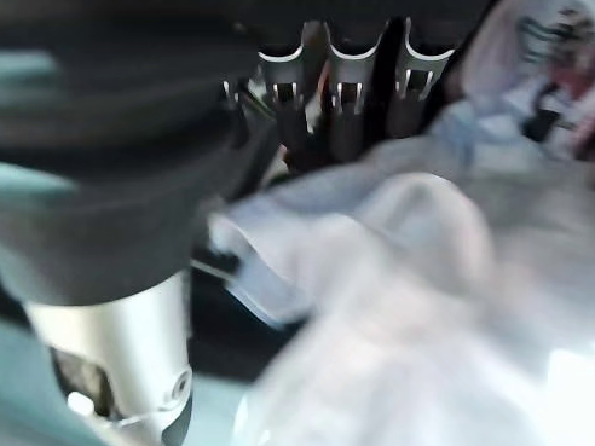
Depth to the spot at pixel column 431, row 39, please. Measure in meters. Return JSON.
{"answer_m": 0.104}
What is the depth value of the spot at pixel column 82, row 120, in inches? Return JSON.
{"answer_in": 1.9}
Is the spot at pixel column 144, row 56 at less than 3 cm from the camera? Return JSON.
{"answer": false}
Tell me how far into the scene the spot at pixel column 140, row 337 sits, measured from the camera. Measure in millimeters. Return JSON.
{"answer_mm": 74}
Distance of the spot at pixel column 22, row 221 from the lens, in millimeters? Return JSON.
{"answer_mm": 53}
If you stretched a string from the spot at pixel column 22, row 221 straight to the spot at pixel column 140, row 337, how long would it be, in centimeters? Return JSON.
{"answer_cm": 3.1}
